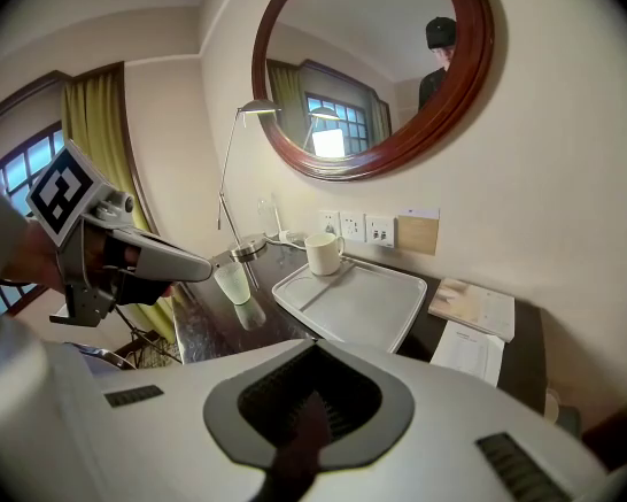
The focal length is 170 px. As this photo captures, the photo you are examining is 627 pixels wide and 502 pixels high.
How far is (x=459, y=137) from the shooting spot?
9.38 inches

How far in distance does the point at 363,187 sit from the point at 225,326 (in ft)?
1.68

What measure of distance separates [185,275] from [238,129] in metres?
1.01

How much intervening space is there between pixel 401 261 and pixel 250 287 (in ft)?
1.48

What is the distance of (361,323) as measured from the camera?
12.28 inches

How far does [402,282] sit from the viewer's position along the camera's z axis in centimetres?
38.0

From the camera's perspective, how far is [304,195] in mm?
642

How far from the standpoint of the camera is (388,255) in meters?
0.48

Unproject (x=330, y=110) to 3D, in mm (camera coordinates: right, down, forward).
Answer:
(46, -389, 401)

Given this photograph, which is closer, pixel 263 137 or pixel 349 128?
pixel 349 128

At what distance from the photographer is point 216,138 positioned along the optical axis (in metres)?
1.02

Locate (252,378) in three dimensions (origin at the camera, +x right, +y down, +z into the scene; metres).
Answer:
(-0.028, 0.058, 0.066)

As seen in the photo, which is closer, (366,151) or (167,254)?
(167,254)

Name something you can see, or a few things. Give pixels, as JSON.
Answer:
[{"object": "yellow-green curtain", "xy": [98, 143]}]

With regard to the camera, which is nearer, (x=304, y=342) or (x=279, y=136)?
(x=304, y=342)

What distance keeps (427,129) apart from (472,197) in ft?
0.54

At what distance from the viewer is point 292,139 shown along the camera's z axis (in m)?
0.55

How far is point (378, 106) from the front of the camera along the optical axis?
0.31 metres
